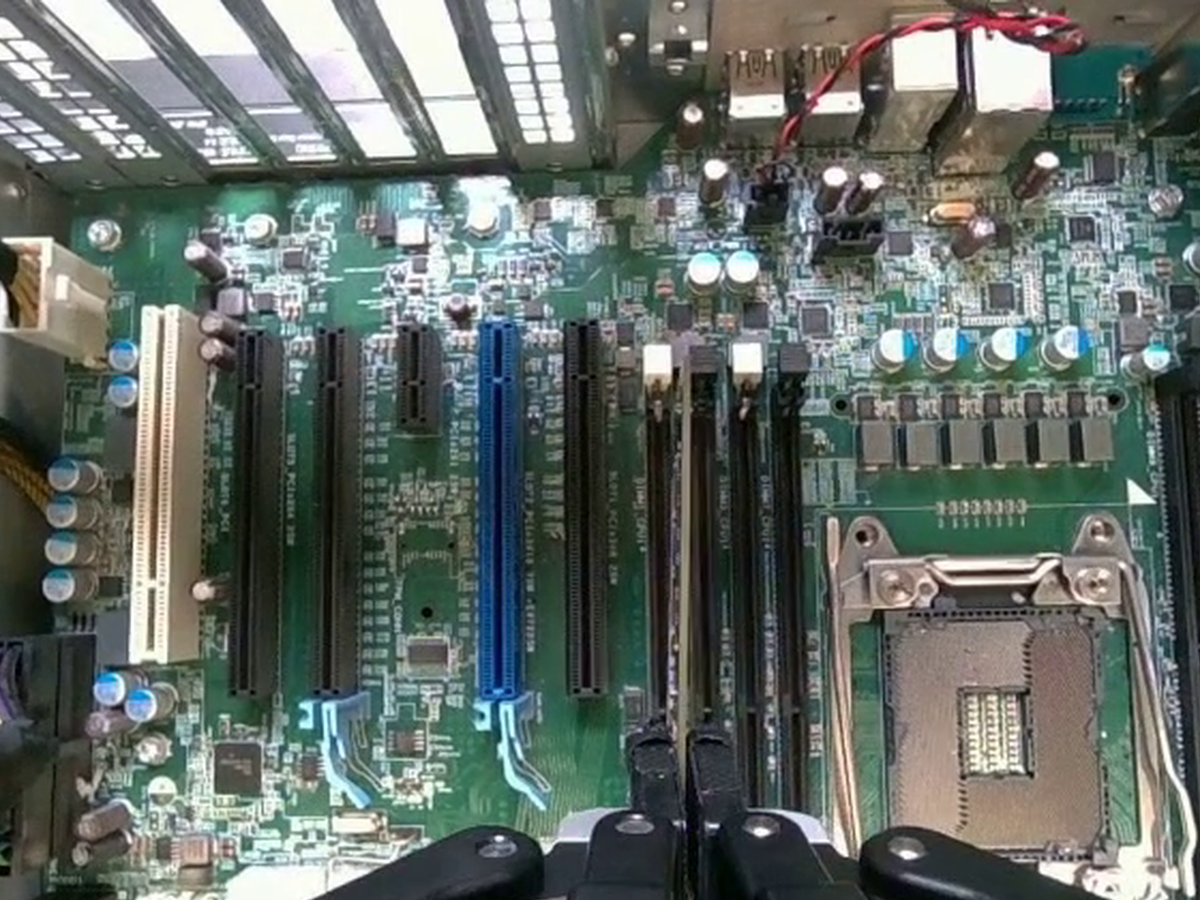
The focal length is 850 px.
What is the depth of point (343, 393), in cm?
20.7
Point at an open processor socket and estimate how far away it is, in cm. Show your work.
Location: (993, 710)
Edges: (829, 717), (1161, 710)
Apparent size = √((1161 - 829)² + (717 - 710)²) = 332 px
Physical size ≈ 7.6 cm
Distance from the camera = focal length × physical size / apparent size = 850 × 7.6 / 332 = 19.5 cm
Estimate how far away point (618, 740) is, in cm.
20.3
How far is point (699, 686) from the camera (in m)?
0.201
